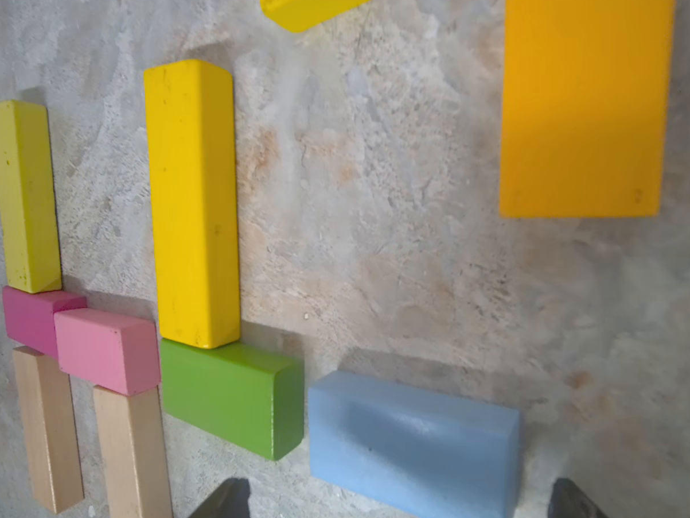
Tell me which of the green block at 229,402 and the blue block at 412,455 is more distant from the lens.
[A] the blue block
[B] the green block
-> [B]
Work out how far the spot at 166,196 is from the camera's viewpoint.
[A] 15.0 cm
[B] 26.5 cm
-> [A]
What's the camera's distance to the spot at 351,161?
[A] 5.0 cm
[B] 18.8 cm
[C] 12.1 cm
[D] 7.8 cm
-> [C]
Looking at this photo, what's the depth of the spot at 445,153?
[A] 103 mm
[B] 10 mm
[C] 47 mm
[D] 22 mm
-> [A]
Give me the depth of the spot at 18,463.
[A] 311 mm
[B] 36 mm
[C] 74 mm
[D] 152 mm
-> [A]
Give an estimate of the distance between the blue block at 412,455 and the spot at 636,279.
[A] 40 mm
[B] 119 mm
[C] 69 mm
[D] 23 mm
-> [C]
